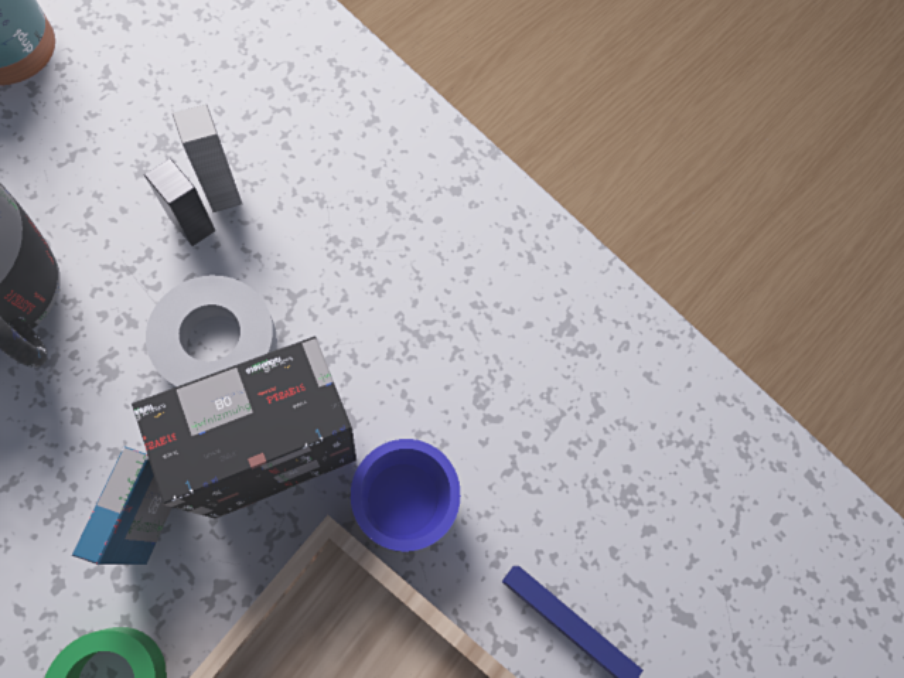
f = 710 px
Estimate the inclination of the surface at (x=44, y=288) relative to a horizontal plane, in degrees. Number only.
83
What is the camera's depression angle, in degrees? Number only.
71
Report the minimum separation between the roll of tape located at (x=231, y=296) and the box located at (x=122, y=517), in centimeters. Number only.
4
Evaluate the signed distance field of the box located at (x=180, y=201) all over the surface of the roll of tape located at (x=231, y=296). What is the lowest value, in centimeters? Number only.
3
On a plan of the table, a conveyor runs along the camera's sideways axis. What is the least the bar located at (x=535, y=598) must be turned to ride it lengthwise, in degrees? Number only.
39
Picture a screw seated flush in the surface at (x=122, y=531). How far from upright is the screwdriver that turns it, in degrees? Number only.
90
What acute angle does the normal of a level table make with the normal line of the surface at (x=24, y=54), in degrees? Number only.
89
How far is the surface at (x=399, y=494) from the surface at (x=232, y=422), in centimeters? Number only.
12
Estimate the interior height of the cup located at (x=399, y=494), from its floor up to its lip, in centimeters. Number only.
3
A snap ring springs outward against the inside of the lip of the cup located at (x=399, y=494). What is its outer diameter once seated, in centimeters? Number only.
4
